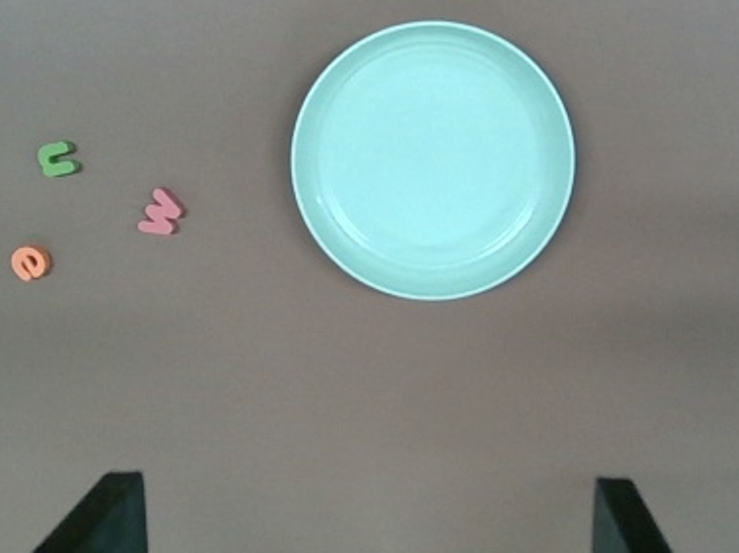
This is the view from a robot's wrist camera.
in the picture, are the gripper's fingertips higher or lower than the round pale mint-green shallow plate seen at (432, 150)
The gripper's fingertips are lower in the picture.

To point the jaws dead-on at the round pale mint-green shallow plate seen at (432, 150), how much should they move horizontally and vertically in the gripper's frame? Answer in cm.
Go 1.9 cm right and 6.3 cm up.

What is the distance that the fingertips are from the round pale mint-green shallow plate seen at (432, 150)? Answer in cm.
My estimate: 40.6 cm.

